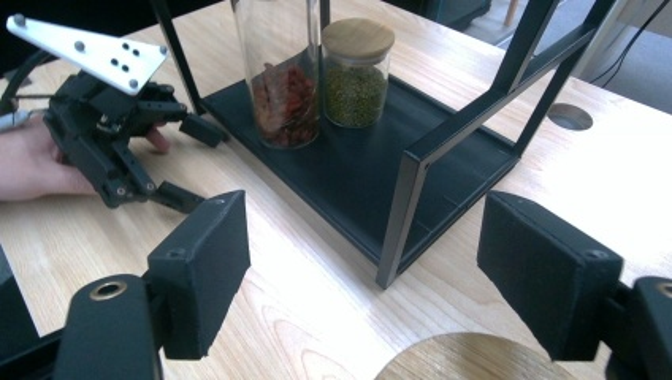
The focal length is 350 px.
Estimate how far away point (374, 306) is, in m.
0.26
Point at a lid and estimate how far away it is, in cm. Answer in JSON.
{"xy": [357, 40], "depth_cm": 30.8}
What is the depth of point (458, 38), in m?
0.51
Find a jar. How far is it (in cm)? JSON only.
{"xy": [278, 24], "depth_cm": 24.8}
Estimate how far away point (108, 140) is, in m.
0.27
